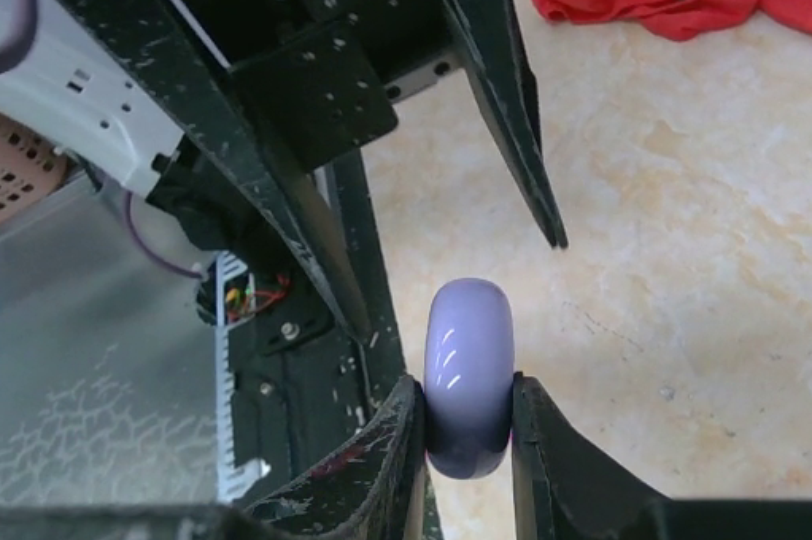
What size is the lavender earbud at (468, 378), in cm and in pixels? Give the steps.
Actual size: about 4.6 cm
Edges: (461, 479), (475, 281)
Size in the image = sqrt((475 - 461)^2 + (479 - 281)^2) = 198 px
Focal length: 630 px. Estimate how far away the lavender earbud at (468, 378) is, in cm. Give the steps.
Distance from the camera = focal length * actual size / size in the image = 630 * 4.6 / 198 = 14.6 cm
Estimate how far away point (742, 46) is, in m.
0.48
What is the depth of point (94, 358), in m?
0.59
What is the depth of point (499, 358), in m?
0.14
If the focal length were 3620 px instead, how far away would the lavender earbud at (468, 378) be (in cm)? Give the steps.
Distance from the camera = focal length * actual size / size in the image = 3620 * 4.6 / 198 = 84.1 cm
